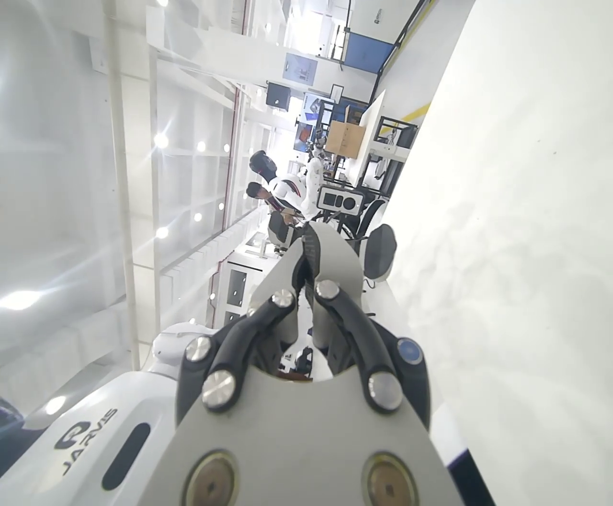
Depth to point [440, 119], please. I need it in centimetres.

About 44.8 centimetres.

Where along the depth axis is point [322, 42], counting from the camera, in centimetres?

I'd estimate 442.9 centimetres.

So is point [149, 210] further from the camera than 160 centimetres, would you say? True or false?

True

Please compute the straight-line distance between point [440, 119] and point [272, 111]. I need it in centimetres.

I'd say 551.5 centimetres.

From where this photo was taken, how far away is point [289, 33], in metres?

Depth: 4.404 metres.

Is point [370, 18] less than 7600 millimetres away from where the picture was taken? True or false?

True

